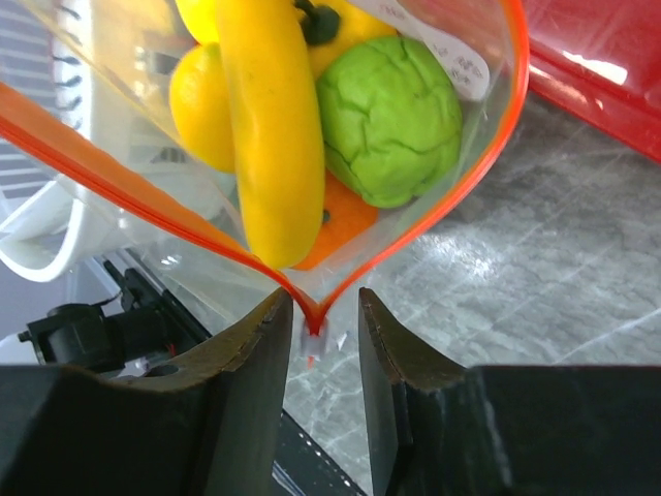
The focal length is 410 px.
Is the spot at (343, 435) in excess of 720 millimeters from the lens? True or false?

False

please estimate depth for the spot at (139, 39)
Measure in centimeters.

26 centimeters

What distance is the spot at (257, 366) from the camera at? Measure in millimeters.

87 millimeters

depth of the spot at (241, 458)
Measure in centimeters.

7 centimeters

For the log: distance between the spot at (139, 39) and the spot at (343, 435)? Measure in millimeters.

358 millimeters

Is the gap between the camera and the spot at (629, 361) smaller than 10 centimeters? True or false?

False

